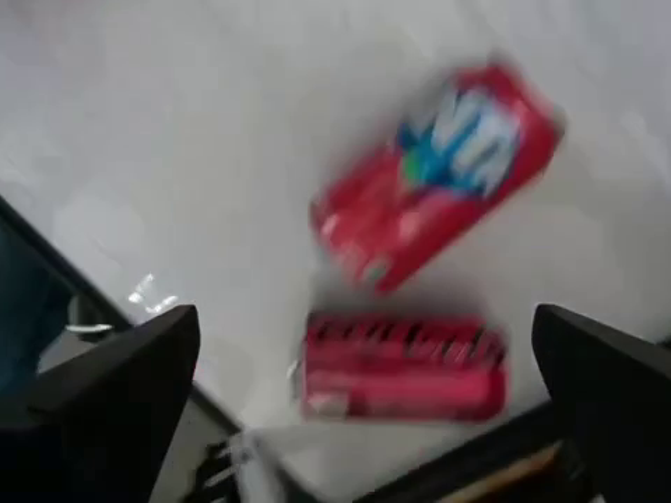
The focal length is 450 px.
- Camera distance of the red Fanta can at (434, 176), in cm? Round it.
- 21 cm
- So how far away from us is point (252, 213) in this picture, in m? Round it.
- 0.29 m
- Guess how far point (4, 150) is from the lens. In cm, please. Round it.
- 29 cm
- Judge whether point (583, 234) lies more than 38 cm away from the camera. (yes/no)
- no
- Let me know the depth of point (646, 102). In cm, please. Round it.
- 24 cm
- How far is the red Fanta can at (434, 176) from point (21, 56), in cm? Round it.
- 25 cm
